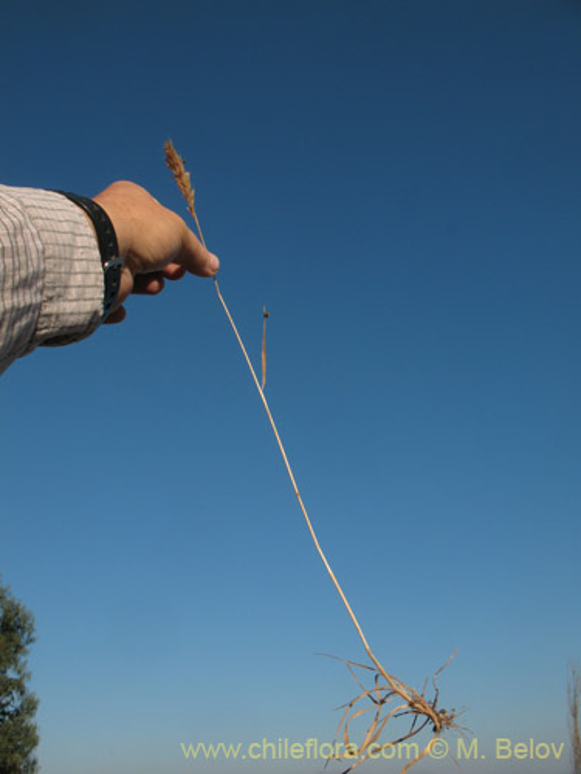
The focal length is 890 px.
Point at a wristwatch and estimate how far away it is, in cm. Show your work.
Pixel: (104, 248)
Opposite edges: (89, 198), (110, 311)
Apparent span = sqrt((110 - 89)**2 + (311 - 198)**2) = 115 px
Real span ~ 7.0 cm
Distance = focal length * real span / apparent span = 890 * 7.0 / 115 = 54.2 cm
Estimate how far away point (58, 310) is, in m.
0.495
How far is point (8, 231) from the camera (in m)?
0.454
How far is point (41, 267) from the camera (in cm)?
47.7
